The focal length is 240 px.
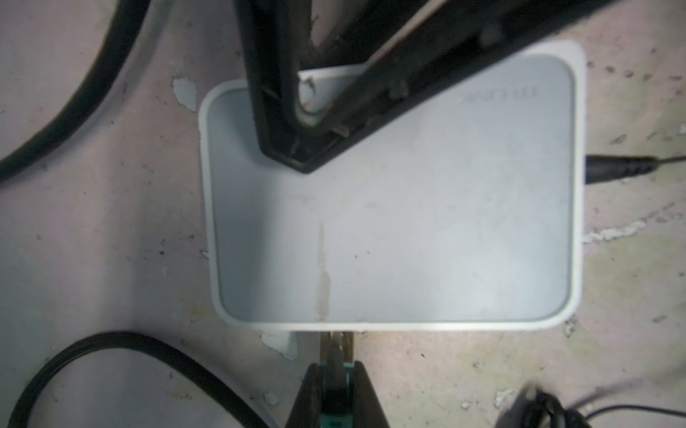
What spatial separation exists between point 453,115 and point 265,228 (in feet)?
0.223

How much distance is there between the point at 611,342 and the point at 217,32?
0.186 metres

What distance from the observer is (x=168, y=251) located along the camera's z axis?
106mm

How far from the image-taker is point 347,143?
0.066 metres

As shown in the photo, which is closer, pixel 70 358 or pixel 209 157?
pixel 209 157

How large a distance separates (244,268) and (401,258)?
0.053 meters

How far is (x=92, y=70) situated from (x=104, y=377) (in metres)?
0.133

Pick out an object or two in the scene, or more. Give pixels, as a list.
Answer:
- plug (336,347)

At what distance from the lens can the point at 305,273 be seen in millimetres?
82

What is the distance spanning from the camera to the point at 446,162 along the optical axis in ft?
0.245

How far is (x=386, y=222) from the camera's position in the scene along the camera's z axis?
7.9cm

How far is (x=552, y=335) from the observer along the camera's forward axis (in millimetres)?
95

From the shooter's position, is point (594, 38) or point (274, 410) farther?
point (274, 410)

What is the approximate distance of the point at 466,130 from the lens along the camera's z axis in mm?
73

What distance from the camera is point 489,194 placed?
75mm

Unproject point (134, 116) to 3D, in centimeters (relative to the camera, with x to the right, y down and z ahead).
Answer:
(-8.0, -4.4, 9.6)

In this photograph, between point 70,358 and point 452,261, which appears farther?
point 70,358

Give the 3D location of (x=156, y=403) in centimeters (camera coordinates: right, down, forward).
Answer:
(-9.0, 8.1, 12.2)
